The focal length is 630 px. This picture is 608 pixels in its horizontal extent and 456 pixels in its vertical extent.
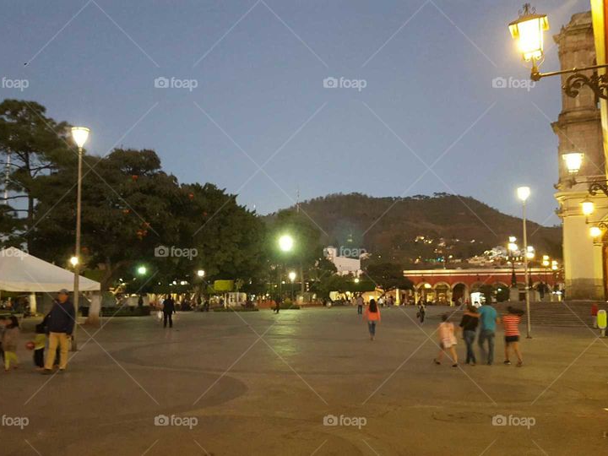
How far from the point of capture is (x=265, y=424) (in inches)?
313

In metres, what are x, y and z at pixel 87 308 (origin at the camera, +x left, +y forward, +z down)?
(15.79, 46.74, 5.89)

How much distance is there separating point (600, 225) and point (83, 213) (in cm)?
2146

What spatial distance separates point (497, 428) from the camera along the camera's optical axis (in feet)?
25.2

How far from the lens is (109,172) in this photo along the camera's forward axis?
29.7 metres

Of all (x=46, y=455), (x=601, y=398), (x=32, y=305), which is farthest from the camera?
(x=32, y=305)

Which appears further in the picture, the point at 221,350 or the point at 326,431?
the point at 221,350

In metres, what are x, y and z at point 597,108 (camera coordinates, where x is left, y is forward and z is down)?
(-20.67, 43.73, -8.42)

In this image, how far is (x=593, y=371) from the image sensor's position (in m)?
13.2

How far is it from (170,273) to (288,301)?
1184 inches

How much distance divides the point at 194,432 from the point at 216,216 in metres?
40.2

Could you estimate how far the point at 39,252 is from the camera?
31.5 meters

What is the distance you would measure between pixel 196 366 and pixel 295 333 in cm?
1127

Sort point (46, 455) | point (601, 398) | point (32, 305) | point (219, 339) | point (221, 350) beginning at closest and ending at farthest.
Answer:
point (46, 455)
point (601, 398)
point (221, 350)
point (219, 339)
point (32, 305)

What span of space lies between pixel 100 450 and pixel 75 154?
89.0 feet

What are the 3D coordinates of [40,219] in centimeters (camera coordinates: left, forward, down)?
(1219, 2972, -37)

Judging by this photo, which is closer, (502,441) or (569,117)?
(502,441)

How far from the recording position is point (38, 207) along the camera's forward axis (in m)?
30.3

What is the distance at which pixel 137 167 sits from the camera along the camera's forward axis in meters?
31.1

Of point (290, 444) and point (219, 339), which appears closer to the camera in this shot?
point (290, 444)

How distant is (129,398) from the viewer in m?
9.67

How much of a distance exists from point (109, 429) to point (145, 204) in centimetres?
2282

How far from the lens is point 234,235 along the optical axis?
1985 inches
